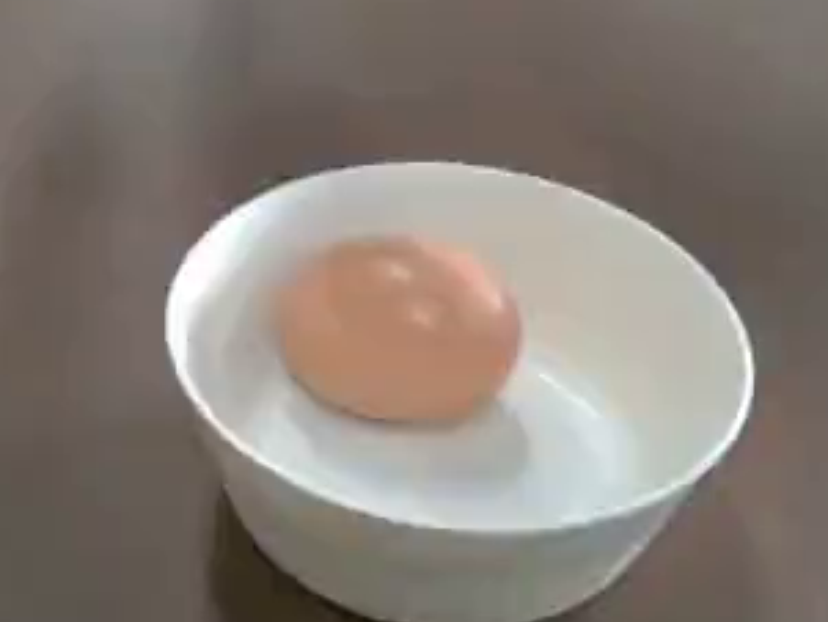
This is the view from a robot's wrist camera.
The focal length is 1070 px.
A grasp on the white bowl requires a jaw opening of about 11.4 cm.
The range from the camera to the brown egg at <400, 328> is 23.8 cm.
Width-wise, the brown egg at <400, 328> comes in at 5.6 cm.
